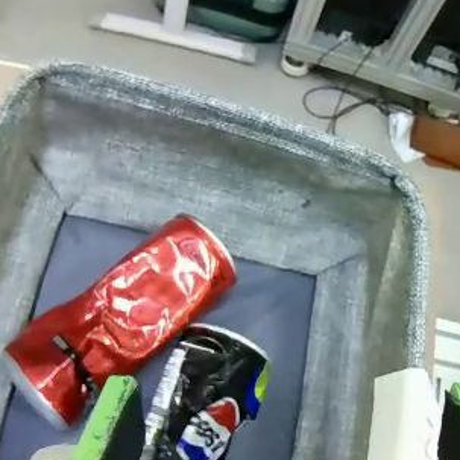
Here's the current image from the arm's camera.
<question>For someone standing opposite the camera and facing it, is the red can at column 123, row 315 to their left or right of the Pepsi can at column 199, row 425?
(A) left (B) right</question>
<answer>B</answer>
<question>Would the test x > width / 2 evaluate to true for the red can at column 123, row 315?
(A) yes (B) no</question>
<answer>B</answer>
